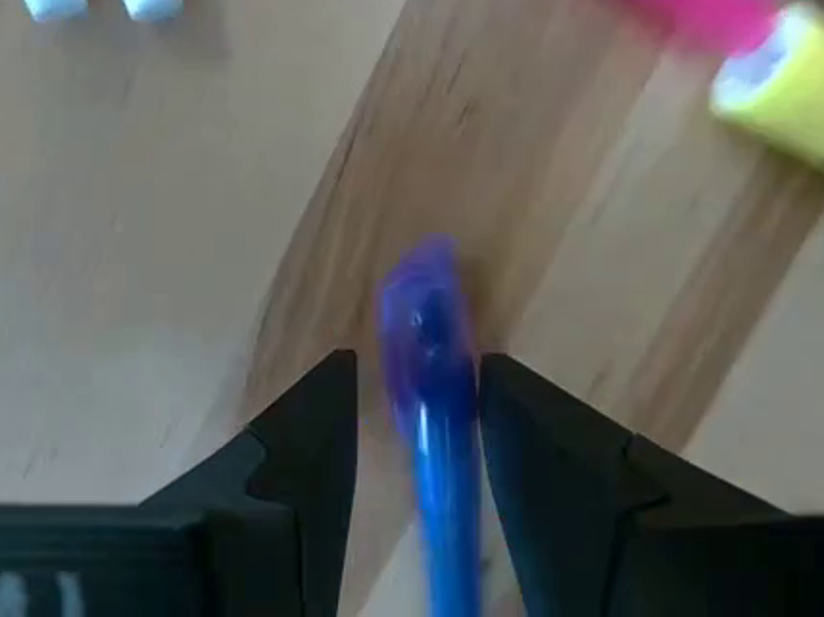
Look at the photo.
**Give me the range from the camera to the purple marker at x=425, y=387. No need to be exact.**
About 106 mm

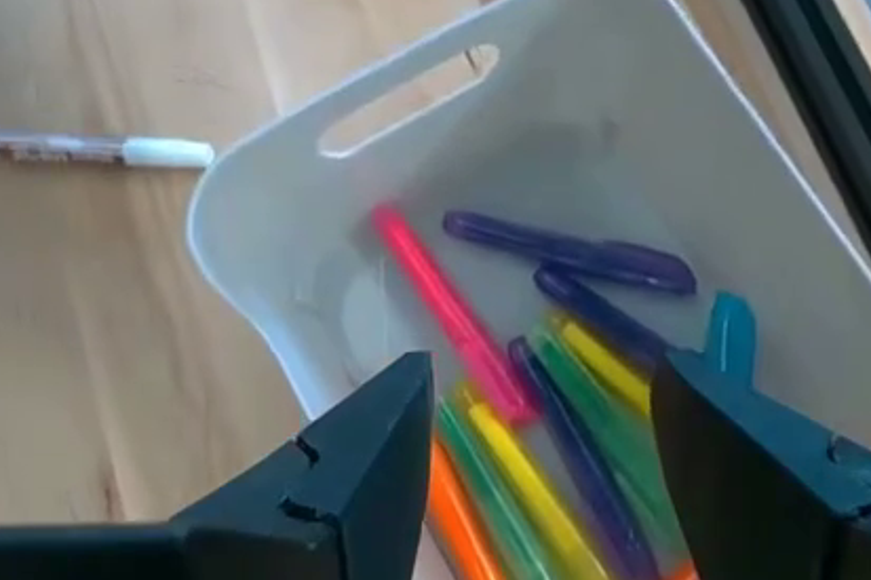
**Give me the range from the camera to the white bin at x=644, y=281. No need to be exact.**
About 229 mm

